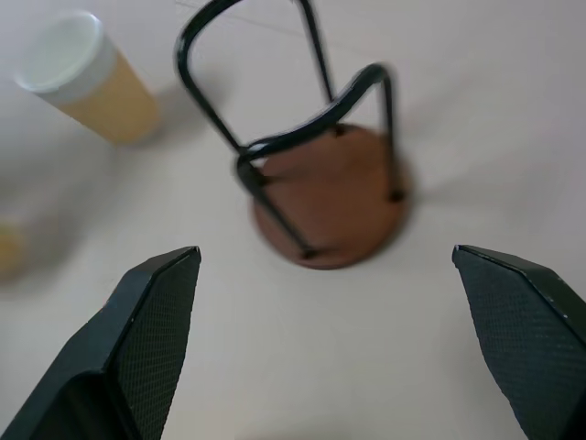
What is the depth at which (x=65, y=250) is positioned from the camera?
0.962ft

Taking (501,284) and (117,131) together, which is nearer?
(501,284)

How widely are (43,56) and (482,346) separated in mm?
337

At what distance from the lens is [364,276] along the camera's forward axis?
8.62 inches

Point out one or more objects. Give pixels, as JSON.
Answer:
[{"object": "holder", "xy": [330, 198]}]

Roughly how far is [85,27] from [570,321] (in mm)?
328

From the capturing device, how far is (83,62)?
255 mm

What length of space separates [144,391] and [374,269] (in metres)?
0.173

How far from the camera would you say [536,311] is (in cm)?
6.8

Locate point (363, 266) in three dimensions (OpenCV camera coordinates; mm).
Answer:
(47, 28, 222)

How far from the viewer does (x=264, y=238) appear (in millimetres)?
246

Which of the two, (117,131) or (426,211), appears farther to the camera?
(117,131)

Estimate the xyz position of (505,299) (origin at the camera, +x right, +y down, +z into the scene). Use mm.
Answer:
(47, 17, 77)

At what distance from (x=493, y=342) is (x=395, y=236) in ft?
0.475

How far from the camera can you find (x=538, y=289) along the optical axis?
0.225 feet

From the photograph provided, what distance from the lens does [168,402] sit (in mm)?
75

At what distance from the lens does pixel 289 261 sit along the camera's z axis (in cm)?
23.6

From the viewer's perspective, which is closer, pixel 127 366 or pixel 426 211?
pixel 127 366
